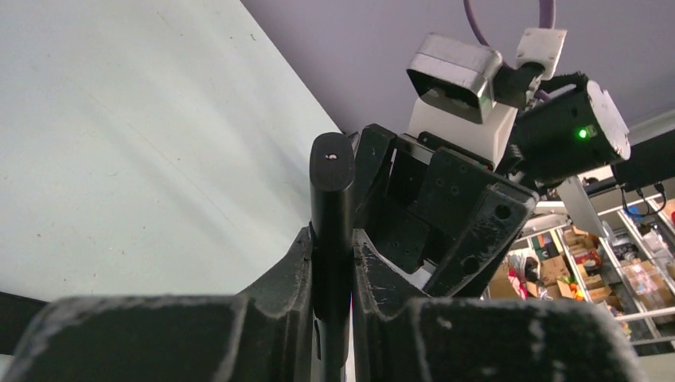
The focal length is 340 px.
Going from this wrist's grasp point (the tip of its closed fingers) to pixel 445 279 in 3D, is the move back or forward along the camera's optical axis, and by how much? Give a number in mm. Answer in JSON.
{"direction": "forward", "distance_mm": 35}

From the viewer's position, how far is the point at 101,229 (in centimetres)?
33.0

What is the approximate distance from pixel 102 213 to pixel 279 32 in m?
0.598

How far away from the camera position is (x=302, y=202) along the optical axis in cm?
59.4

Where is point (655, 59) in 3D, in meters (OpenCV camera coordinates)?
(0.599, -0.251, 0.645)

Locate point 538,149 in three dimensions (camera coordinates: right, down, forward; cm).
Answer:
(13.1, -2.8, 22.5)

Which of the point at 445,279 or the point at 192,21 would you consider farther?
the point at 192,21

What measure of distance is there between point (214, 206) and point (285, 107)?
30.4 cm

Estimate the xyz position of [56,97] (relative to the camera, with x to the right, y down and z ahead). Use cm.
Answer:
(-29.1, -9.6, 34.7)

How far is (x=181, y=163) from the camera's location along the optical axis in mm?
434

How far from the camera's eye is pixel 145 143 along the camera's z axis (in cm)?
40.4

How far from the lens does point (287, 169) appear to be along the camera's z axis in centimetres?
60.0

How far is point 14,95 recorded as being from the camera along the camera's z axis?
31.9 cm

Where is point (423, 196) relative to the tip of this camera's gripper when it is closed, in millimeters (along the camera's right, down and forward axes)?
(53, -16, 65)

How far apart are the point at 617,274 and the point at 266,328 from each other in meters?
4.879

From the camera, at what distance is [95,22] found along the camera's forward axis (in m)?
0.420

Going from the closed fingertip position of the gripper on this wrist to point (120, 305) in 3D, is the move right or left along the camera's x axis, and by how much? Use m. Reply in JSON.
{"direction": "left", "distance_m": 0.020}

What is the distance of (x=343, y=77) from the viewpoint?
80.5 centimetres

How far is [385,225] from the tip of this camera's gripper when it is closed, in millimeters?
97

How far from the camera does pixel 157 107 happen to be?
43.9cm

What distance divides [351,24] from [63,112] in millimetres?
571

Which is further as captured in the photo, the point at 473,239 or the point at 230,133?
the point at 230,133

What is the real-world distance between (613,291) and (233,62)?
4605 mm

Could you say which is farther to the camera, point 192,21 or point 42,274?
point 192,21

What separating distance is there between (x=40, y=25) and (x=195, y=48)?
0.672 ft

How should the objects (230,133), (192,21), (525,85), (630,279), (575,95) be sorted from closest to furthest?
(525,85), (575,95), (230,133), (192,21), (630,279)

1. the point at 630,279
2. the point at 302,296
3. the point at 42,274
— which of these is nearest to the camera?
the point at 302,296
